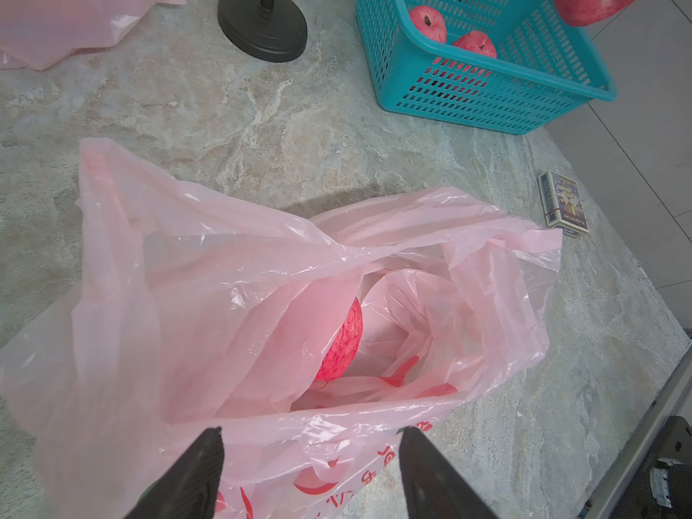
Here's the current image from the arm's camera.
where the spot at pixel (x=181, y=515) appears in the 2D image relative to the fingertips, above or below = Below
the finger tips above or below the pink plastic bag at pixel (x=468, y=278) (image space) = Below
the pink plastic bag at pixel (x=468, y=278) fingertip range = 19 centimeters
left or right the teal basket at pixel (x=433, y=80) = Right
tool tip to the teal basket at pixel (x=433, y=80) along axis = 33 centimeters
